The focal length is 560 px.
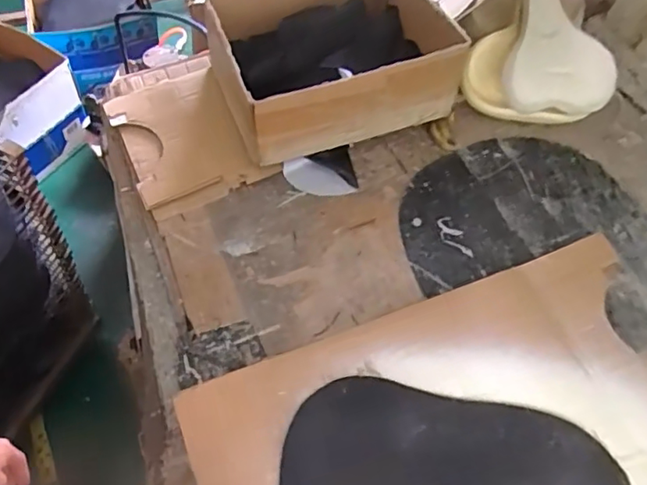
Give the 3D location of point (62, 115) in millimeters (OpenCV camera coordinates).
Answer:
(-860, -421, 1717)

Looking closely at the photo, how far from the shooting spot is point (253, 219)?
2.747 feet

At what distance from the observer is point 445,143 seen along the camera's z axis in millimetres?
934

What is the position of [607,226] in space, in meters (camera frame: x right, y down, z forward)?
(0.400, -0.027, 0.911)

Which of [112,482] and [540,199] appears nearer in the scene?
[540,199]

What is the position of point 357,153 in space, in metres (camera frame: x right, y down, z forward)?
(0.049, -0.141, 0.903)

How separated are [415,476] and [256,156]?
0.466m

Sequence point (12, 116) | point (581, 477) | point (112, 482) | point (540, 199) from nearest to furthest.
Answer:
point (581, 477) < point (540, 199) < point (112, 482) < point (12, 116)

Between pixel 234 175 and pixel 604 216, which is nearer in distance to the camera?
pixel 234 175

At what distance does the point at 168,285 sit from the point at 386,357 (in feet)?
1.002

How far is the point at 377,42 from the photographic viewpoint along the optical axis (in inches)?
35.32

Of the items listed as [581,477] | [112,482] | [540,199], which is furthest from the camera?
[112,482]

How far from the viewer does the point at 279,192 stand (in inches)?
33.74

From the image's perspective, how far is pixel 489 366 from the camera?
0.740 meters

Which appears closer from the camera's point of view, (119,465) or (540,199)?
(540,199)

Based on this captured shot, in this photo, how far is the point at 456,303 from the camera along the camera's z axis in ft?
2.598

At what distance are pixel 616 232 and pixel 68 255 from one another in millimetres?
984

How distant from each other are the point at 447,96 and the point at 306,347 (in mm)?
423

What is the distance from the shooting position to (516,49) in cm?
91.8

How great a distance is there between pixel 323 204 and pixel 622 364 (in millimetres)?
412

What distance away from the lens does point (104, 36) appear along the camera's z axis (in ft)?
5.932

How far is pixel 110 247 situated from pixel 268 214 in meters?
0.972

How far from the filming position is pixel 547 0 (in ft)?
3.031
